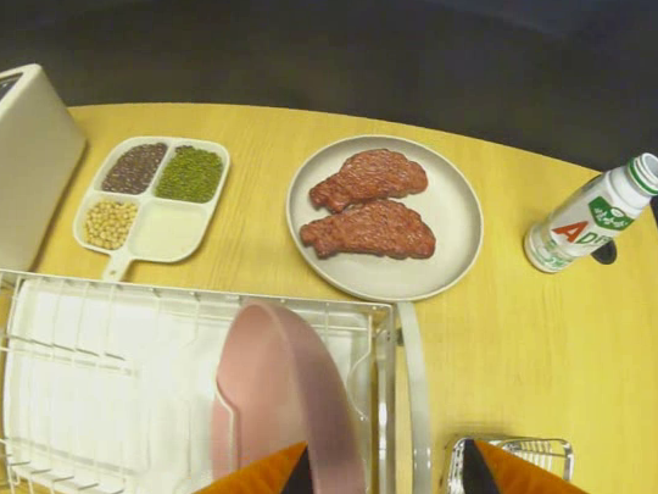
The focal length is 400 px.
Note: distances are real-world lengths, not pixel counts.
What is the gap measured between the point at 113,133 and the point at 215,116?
0.142 m

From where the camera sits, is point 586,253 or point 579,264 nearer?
point 586,253

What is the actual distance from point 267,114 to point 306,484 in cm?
47.6

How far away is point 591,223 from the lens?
30.3cm

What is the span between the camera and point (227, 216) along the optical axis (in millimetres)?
403

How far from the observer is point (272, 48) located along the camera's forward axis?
1.355 ft

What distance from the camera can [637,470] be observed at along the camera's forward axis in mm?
279

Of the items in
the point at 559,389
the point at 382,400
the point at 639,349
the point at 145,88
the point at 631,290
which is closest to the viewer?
the point at 382,400

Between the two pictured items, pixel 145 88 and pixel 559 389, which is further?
pixel 145 88

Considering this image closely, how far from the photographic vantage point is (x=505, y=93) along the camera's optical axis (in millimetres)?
431

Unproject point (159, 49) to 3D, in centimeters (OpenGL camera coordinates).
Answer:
(-22.3, 28.5, -40.7)

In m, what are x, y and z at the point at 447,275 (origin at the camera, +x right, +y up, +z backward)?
(0.114, -0.030, -0.373)

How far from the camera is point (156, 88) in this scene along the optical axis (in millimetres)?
471

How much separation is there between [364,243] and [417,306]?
3.38 inches

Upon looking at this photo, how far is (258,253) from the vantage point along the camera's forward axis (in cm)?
38.5

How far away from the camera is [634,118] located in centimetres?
40.8

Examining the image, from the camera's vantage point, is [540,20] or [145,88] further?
[145,88]

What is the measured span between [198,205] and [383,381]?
0.858ft

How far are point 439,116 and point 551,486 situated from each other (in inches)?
19.68

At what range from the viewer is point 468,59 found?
0.395 meters

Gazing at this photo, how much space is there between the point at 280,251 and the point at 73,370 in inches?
9.74

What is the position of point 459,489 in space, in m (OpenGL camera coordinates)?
(0.100, -0.228, -0.257)

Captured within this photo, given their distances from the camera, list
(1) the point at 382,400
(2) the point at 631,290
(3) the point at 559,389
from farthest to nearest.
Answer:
(2) the point at 631,290 > (3) the point at 559,389 > (1) the point at 382,400
